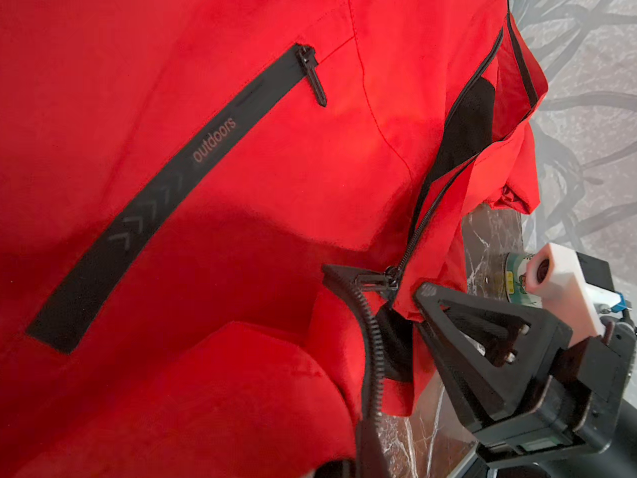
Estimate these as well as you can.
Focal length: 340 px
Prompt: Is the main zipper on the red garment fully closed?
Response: No, it's partly open.

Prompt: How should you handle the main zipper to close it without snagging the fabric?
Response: Hold the fabric taut and pull the slider gently along the teeth.

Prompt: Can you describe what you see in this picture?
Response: A red garment with black zippers and a black strip reading "outdoors" lies on a dark marbled surface, with a black gripper next to its open zipper and a patterned grey and white background behind.

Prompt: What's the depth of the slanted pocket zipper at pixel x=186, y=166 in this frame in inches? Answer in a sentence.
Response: The image puts the slanted pocket zipper at pixel x=186, y=166 at a depth of 6.1in.

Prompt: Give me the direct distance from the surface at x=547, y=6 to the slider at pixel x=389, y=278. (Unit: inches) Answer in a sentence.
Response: The actual distance between the surface at x=547, y=6 and the slider at pixel x=389, y=278 is close to 29.6in.

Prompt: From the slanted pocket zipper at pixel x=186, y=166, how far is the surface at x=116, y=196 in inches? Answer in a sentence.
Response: The direct distance between the slanted pocket zipper at pixel x=186, y=166 and the surface at x=116, y=196 works out to 1.2in.

